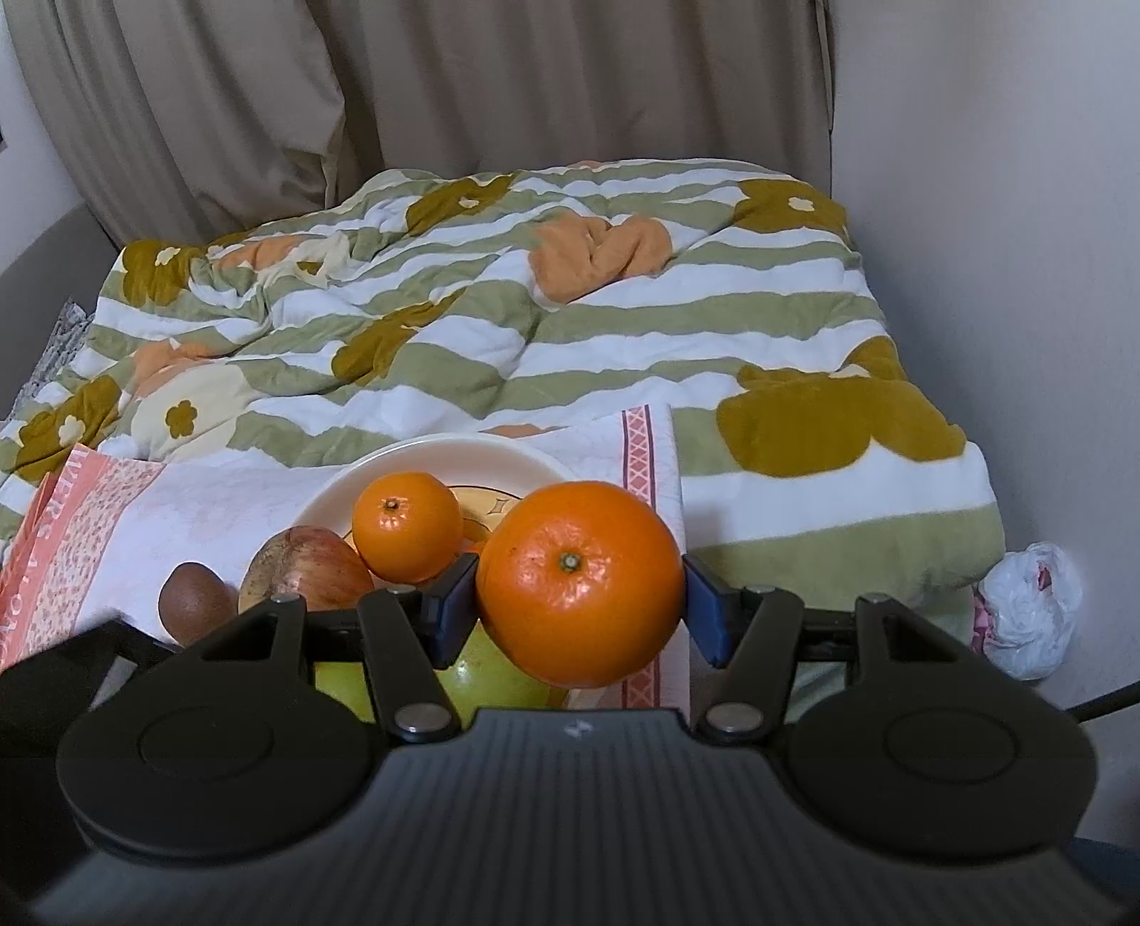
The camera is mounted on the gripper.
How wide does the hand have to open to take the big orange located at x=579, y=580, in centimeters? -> Probably around 4.9 cm.
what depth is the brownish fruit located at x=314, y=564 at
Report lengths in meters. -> The brownish fruit located at x=314, y=564 sits about 0.212 m away.
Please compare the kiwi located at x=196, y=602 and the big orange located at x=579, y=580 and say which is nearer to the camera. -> Closer: the big orange
